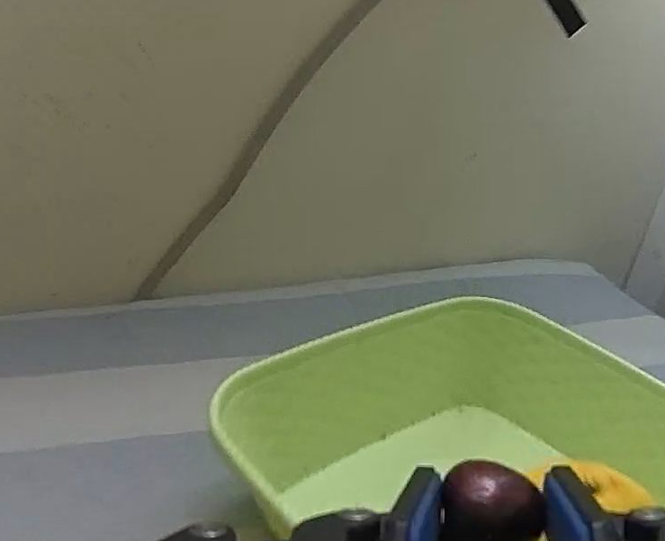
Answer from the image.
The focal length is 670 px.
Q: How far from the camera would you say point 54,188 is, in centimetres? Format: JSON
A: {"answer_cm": 34.0}
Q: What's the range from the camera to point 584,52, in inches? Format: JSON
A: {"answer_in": 16.9}
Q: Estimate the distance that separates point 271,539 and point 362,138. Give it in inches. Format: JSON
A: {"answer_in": 9.7}
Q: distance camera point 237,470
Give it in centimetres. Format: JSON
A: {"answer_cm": 19.7}
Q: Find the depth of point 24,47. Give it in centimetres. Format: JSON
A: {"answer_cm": 29.9}
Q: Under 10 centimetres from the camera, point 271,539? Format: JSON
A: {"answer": false}
